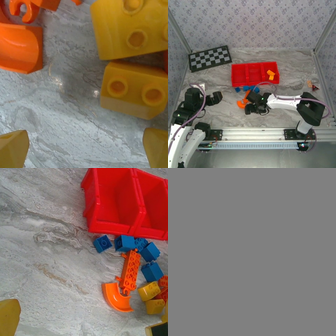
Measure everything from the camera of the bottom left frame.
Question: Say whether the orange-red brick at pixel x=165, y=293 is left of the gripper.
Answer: No

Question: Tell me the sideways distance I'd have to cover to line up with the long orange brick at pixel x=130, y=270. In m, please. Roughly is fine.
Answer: 0.09 meters right

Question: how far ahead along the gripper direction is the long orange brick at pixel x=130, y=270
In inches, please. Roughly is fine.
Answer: ~9 inches

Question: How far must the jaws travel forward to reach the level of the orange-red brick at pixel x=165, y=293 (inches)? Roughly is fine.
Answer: ~9 inches

